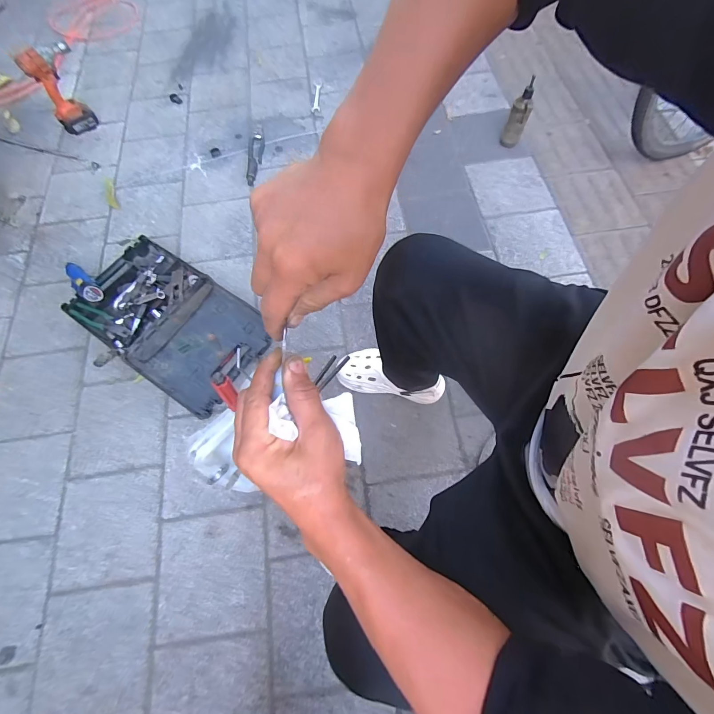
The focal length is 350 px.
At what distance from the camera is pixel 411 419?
0.91m

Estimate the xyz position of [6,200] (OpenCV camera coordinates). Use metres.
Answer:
(-1.217, -0.543, 1.211)

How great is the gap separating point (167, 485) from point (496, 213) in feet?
4.08

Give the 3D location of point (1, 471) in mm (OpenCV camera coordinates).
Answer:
(-909, 291, 890)

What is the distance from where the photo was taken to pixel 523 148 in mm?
1233

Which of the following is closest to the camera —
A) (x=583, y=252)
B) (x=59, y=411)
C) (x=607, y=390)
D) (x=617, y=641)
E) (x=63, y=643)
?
(x=607, y=390)

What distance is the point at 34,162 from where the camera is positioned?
129.0cm

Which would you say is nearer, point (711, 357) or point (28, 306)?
point (711, 357)

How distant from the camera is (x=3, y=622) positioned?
2.535ft

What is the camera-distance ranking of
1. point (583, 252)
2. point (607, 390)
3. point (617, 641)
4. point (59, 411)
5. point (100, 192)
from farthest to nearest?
point (100, 192), point (583, 252), point (59, 411), point (617, 641), point (607, 390)

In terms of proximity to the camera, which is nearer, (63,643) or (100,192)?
(63,643)

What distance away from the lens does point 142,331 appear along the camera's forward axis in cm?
99.2

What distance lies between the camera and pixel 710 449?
0.17 m

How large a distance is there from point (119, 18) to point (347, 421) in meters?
2.30

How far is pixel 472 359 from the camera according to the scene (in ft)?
1.53

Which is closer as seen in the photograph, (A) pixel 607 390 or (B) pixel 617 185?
(A) pixel 607 390

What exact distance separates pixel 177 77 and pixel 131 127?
13.21 inches

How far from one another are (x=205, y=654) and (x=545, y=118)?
6.070 ft

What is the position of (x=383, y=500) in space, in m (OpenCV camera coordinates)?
(0.065, 0.345, 0.837)

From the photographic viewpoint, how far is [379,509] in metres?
0.83

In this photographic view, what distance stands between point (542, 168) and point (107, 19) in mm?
1999

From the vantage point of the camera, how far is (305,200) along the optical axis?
24.6 cm

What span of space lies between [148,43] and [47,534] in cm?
191.2
